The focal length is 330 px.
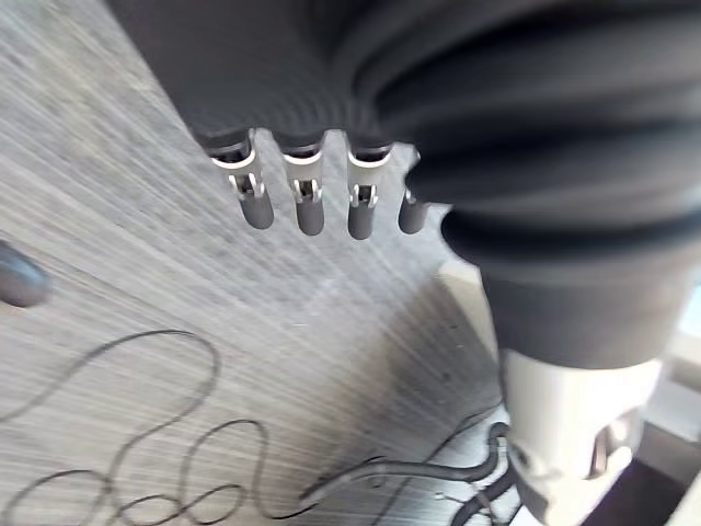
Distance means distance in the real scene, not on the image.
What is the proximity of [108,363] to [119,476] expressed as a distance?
0.292 metres

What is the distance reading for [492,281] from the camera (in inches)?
3.24

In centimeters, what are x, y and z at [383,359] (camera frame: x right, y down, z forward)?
(8.3, 32.4, 124.3)

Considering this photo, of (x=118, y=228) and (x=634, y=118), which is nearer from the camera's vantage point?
(x=634, y=118)

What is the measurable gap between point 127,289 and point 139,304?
0.037 m

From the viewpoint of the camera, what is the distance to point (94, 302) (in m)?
0.603

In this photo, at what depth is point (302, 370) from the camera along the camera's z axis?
99.1 cm

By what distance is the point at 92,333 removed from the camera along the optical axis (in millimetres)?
616

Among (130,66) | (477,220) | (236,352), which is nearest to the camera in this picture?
(477,220)

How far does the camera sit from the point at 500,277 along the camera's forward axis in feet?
0.244

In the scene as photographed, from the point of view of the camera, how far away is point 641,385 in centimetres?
9.3

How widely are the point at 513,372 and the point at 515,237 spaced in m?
0.086

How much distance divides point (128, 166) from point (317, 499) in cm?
122.2

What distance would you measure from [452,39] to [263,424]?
1072 mm

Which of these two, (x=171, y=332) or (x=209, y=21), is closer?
(x=209, y=21)

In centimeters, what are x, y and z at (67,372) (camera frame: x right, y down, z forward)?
(-54.4, 18.1, 61.0)

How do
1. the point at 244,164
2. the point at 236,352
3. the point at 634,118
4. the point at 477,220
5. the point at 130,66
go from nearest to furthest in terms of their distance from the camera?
the point at 634,118
the point at 477,220
the point at 244,164
the point at 130,66
the point at 236,352

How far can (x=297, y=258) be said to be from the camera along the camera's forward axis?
85.4 centimetres

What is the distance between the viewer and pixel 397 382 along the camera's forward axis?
1.351 metres

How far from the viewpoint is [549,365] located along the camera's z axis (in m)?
0.096

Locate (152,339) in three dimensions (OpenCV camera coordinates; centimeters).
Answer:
(-43.4, 13.6, 69.0)

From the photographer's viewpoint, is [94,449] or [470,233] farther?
[94,449]

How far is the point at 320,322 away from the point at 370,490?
36.29 inches
